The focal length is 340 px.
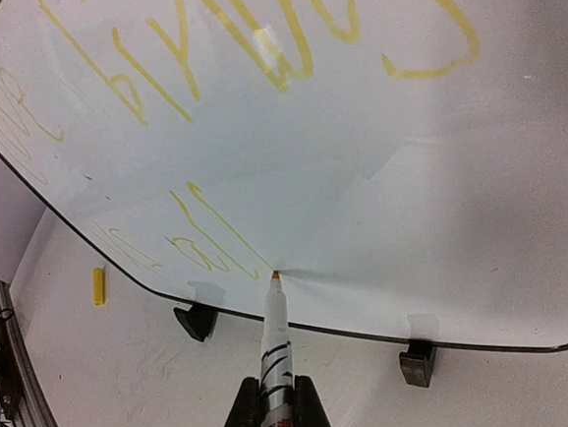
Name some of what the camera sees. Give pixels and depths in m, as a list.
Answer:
- marker (273, 326): 0.110 m

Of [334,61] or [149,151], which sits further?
[149,151]

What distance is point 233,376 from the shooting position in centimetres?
21.6

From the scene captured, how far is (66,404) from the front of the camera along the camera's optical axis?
28.8 cm

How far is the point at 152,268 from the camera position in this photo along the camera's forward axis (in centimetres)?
20.5

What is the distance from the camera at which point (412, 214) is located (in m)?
0.09

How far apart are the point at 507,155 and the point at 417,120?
2.2 centimetres

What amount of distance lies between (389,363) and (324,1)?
181 mm

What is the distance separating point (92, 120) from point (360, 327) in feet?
0.50

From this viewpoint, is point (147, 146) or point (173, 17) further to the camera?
point (147, 146)

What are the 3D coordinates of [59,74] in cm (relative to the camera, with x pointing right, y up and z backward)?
(-7.1, 4.5, -8.5)

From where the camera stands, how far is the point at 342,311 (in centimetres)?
15.7

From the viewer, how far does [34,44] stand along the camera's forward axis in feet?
0.25

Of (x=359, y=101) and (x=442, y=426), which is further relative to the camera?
(x=442, y=426)

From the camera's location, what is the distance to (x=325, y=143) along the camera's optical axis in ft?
0.26

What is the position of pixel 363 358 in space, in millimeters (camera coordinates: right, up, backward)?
(47, -85, -183)

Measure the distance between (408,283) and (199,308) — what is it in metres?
0.17

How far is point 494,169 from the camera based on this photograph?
0.216ft
